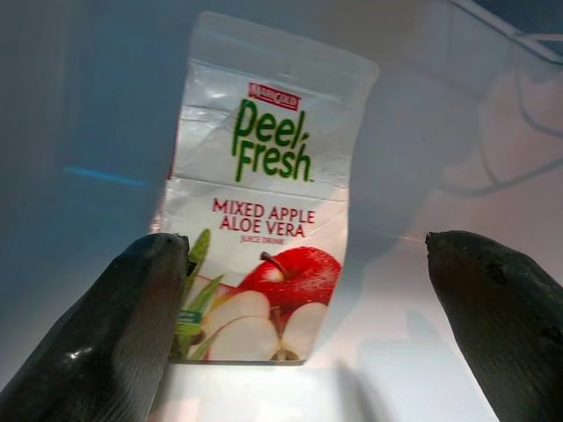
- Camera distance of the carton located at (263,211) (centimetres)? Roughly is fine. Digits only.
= 12
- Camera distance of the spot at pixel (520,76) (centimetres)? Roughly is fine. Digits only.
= 26
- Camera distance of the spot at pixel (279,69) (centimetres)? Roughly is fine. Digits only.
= 11
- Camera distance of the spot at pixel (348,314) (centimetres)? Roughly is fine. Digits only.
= 18
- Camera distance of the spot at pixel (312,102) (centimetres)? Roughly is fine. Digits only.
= 12
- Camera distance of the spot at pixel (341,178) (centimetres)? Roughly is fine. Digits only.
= 13
